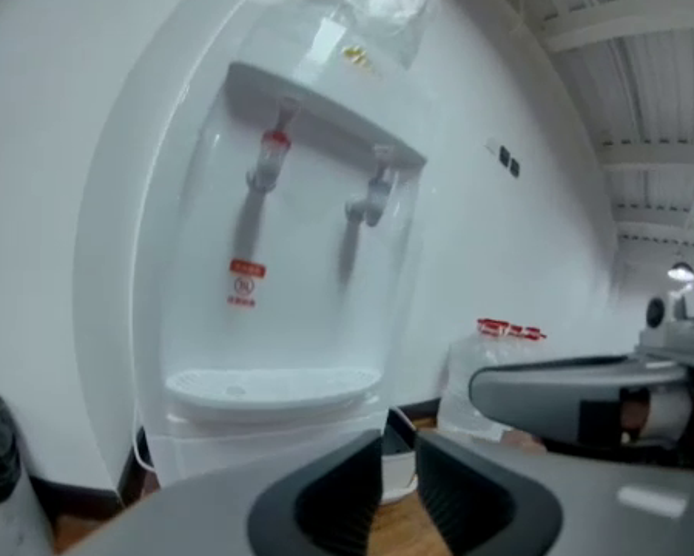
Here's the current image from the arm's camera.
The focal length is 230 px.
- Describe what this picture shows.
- A white water dispenser with two taps stands against a wall, with a gripper's dark jaws in the foreground and clear containers with red tops beside it.
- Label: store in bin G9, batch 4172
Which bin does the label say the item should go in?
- Bin G9
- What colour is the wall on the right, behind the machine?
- The wall is white.
- I'd like the distance from the camera to the taps at <267, 170>. (in centimetres) Format: JSON
- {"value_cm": 18.5}
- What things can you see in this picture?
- Water dispenser, gripper jaws, plastic bottles, wall switches, ceiling beams
